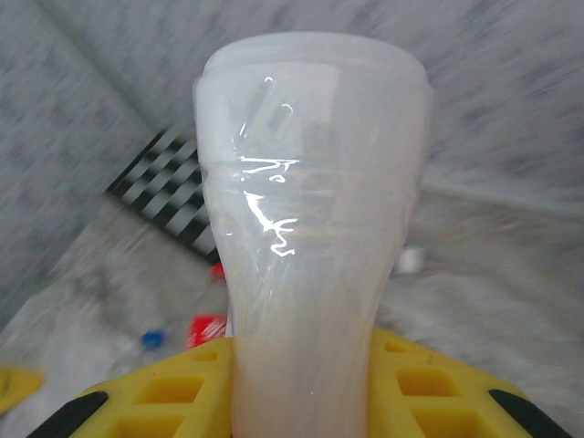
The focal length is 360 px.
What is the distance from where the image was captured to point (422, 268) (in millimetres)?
456

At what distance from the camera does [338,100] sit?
0.235 feet

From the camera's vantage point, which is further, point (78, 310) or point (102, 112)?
point (102, 112)

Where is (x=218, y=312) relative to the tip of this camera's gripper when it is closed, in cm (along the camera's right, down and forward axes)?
(-11.1, 10.2, 43.3)

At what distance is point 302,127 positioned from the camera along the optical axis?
7.2cm

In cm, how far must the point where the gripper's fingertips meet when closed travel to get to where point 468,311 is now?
38.2

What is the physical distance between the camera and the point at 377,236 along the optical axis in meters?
0.075

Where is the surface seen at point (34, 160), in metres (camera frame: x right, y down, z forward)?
(-0.511, -0.117, 0.696)

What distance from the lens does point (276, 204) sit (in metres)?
0.073

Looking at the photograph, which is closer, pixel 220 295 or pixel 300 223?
pixel 300 223

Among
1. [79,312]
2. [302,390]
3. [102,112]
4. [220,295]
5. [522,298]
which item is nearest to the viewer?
[302,390]

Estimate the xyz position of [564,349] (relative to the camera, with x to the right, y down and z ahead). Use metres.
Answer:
(0.277, 0.133, 0.360)

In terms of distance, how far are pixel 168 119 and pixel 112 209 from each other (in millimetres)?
243

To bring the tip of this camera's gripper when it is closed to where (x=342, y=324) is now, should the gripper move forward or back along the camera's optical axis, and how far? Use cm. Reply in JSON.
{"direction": "back", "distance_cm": 2.1}

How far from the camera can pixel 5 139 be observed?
651 millimetres

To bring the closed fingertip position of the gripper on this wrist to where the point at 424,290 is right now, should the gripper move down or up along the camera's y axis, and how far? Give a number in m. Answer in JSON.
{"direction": "down", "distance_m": 0.053}

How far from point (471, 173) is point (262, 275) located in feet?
1.647

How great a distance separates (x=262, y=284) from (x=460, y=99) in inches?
16.53

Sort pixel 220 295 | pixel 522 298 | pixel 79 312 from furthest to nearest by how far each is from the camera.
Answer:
1. pixel 79 312
2. pixel 220 295
3. pixel 522 298

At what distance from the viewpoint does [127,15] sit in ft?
1.884

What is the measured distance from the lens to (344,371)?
70mm

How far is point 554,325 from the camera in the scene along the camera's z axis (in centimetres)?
37.4

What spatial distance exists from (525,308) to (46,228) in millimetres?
857

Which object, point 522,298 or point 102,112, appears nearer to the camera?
point 522,298

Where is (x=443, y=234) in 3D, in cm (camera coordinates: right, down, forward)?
(19.9, 1.9, 47.1)

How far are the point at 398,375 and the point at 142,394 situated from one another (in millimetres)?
48

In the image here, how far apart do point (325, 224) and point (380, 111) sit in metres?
0.026
